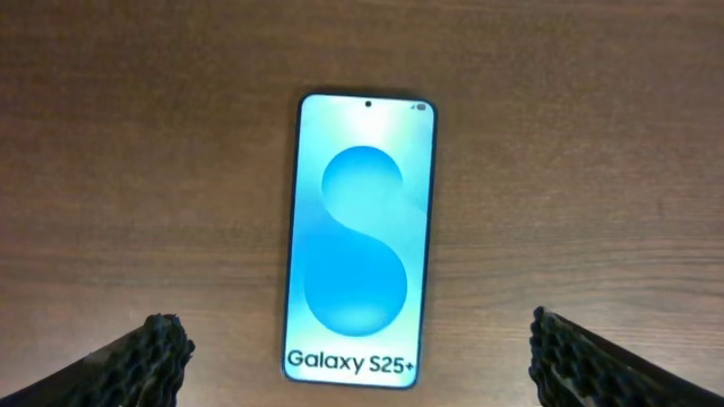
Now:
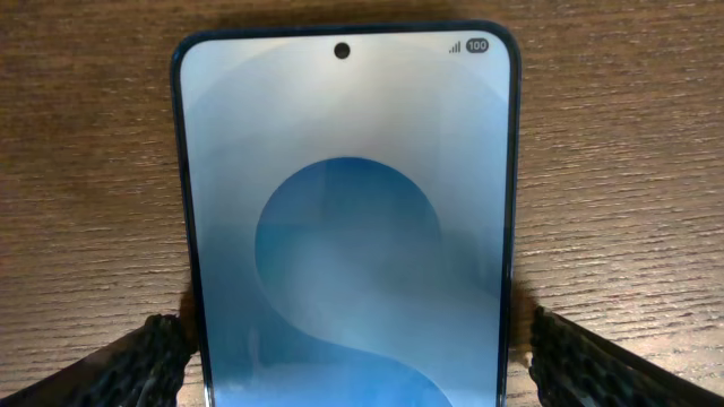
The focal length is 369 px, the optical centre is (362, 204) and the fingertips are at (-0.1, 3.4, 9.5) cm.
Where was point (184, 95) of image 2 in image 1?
[302, 116]
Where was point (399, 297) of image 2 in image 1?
[381, 208]
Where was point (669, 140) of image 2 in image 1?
[503, 155]
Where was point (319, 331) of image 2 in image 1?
[344, 221]
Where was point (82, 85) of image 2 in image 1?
[255, 108]
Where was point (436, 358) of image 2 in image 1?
[394, 238]
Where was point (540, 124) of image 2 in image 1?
[446, 144]
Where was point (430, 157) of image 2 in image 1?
[399, 149]
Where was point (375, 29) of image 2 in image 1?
[382, 97]
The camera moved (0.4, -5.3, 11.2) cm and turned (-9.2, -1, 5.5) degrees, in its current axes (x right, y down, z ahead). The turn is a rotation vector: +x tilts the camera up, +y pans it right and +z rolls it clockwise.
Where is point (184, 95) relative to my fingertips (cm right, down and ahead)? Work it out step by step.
Match in image 1: (302, 116)
Lens distortion: small
With the camera's turn undone = (302, 116) rotated by (9.2, 1, -5.5) degrees = (294, 57)
Shift in x = 294 − 184 = 110 px
Pixels from centre = 294 − 362 = -68 px
Depth = (focal length × move right − pixels from centre × move ahead) ÷ shift = (369 × 0.4 − (-68) × 11.2) ÷ 110 = (147.6 − (-761.6)) ÷ 110 = 909.2 ÷ 110 = 8.3 cm
Right of the camera = (x − centre x) × depth ÷ focal length = (184 − 362) × 8.3 ÷ 369 = -4.0 cm
Down from the camera = (y − centre y) × depth ÷ focal length = (95 − 204) × 8.3 ÷ 369 = -2.5 cm
Offset = (right, down, depth) − fingertips = (-4.0, -2.5, 8.3) − (-0.1, 3.4, 9.5) = (-3.9, -5.9, -1.2) cm
Would closing now pinch that exact spot? no
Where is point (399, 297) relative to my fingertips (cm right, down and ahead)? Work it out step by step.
Match in image 1: (381, 208)
Lens distortion: small
With the camera's turn undone = (381, 208) rotated by (9.2, 1, -5.5) degrees = (385, 146)
Shift in y = 146 − 297 = -151 px
Pixels from centre = 146 − 204 = -58 px
Depth = (focal length × move down − pixels from centre × move ahead) ÷ shift = (369 × (-5.3) − (-58) × 11.2) ÷ (-151) = (-1955.7 − (-649.6)) ÷ (-151) = -1306.1 ÷ (-151) = 8.6 cm
Right of the camera = (x − centre x) × depth ÷ focal length = (399 − 362) × 8.6 ÷ 369 = 0.9 cm
Down from the camera = (y − centre y) × depth ÷ focal length = (297 − 204) × 8.6 ÷ 369 = 2.2 cm
Offset = (right, down, depth) − fingertips = (0.9, 2.2, 8.6) − (-0.1, 3.4, 9.5) = (1.0, -1.2, -0.9) cm
Would closing now pinch that exact spot? maybe
